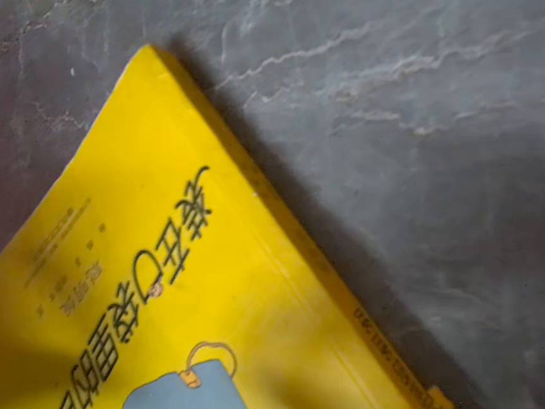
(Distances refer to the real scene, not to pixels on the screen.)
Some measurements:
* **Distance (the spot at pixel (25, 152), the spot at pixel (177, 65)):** 116 millimeters
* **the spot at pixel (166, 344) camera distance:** 139 millimeters
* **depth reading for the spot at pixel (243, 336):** 122 millimeters
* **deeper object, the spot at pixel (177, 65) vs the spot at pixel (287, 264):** the spot at pixel (177, 65)
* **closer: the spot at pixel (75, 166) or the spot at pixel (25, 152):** the spot at pixel (75, 166)
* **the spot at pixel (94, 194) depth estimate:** 166 millimeters
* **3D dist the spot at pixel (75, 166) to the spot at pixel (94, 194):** 15 millimeters
